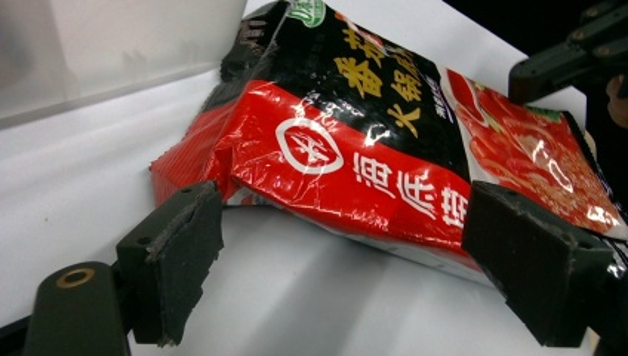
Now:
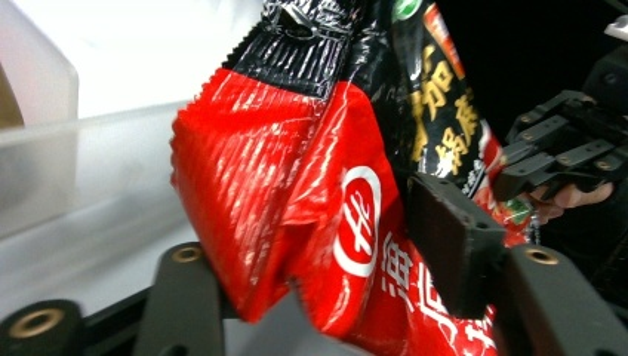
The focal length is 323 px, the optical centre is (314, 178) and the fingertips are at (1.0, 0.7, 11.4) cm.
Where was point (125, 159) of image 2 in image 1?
[123, 48]
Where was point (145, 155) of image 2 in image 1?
[147, 46]
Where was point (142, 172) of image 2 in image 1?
[146, 62]
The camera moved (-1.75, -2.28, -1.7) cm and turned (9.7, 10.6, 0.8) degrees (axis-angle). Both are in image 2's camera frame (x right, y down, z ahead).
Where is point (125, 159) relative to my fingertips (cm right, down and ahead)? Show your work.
In image 1: (123, 48)
Lens distortion: small
Corrected for the turn = (123, 48) rotated by (-9.7, -10.6, -0.8) degrees = (44, 98)
Shift in x = 44 - 125 = -81 px
Pixels from centre = 44 - 314 = -270 px
Depth = (focal length * move right - pixels from centre * move ahead) / shift = (323 * (-1.75) - (-270) * (-1.7)) / (-81) = (-565.25 - 459) / (-81) = -1024.25 / (-81) = 12.6 cm
Right of the camera = (x - centre x) * depth / focal length = (125 - 314) * 12.6 / 323 = -7.4 cm
Down from the camera = (y - centre y) * depth / focal length = (159 - 178) * 12.6 / 323 = -0.7 cm
From the fingertips = (right, down, depth) - fingertips = (-7.4, -0.7, 12.6) - (1.0, 0.7, 11.4) = (-8.4, -1.4, 1.2) cm
Between the fingers? no
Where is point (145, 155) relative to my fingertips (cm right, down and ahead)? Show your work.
In image 1: (147, 46)
Lens distortion: small
Corrected for the turn = (147, 46) rotated by (-9.7, -10.6, -0.8) degrees = (73, 97)
Shift in x = 73 - 145 = -72 px
Pixels from centre = 73 - 314 = -241 px
Depth = (focal length * move right - pixels from centre * move ahead) / shift = (323 * (-1.75) - (-241) * (-1.7)) / (-72) = (-565.25 - 409.7) / (-72) = -974.95 / (-72) = 13.5 cm
Right of the camera = (x - centre x) * depth / focal length = (145 - 314) * 13.5 / 323 = -7.1 cm
Down from the camera = (y - centre y) * depth / focal length = (155 - 178) * 13.5 / 323 = -1.0 cm
From the fingertips = (right, down, depth) - fingertips = (-7.1, -1.0, 13.5) - (1.0, 0.7, 11.4) = (-8.1, -1.7, 2.1) cm
Between the fingers? no
